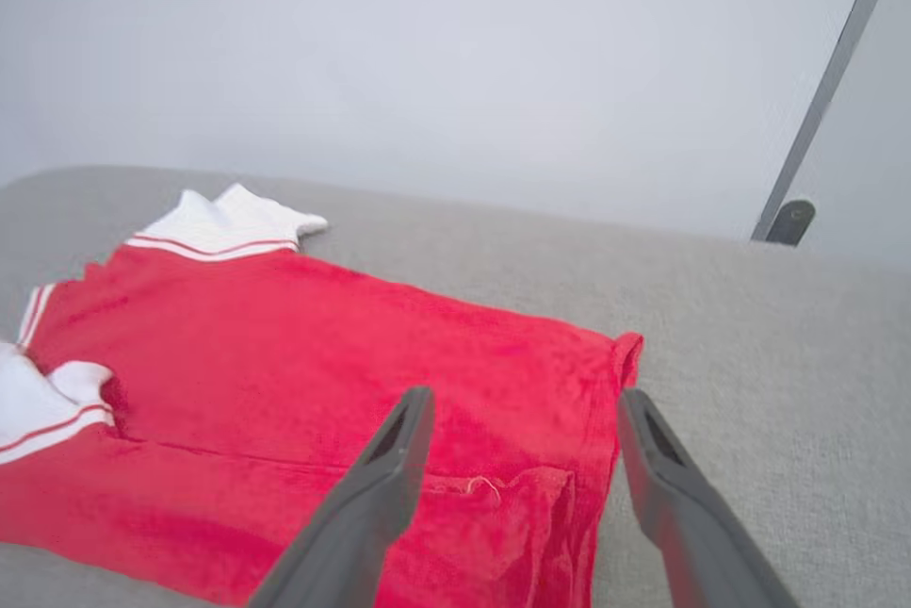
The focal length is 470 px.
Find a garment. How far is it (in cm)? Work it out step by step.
Position in the image: (294, 387)
Endpoints: (229, 605), (329, 264)
Span in pixels = √((329 - 229)² + (605 - 264)²) = 355 px
True span ≈ 22.4 cm
Depth = focal length · true span / span in pixels = 470 · 22.4 / 355 = 29.7 cm
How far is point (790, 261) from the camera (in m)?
0.381
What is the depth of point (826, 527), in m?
0.240
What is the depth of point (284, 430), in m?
0.267
